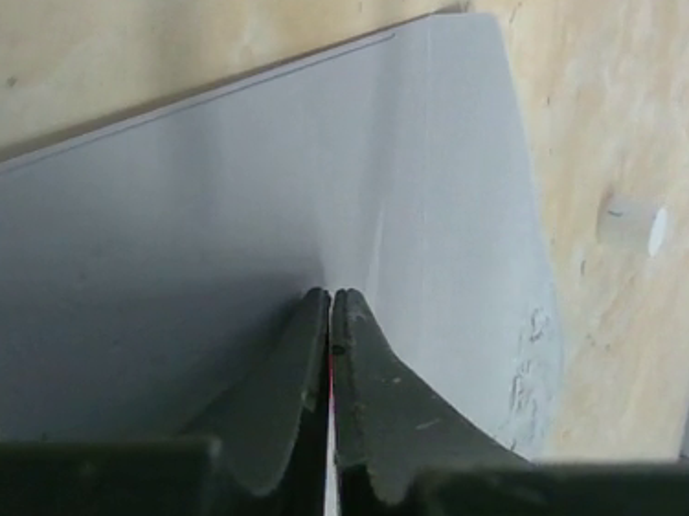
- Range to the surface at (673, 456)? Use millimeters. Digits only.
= 655
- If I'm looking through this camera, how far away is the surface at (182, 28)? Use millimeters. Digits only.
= 110
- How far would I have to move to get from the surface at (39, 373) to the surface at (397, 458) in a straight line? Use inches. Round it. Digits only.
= 2
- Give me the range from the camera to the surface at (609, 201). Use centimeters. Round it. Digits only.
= 32
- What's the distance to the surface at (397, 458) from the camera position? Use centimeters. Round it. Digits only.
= 8
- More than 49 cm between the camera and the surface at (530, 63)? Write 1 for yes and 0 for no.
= 0
